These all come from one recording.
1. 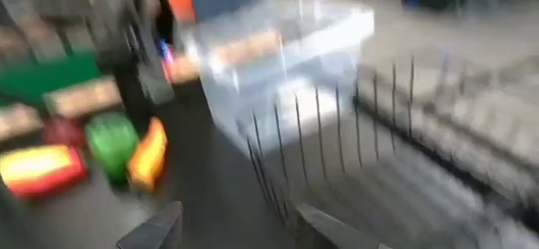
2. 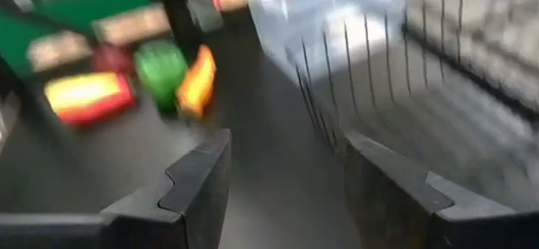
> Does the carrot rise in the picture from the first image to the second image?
Yes
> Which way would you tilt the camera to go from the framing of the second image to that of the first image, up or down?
Up
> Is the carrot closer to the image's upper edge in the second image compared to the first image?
Yes
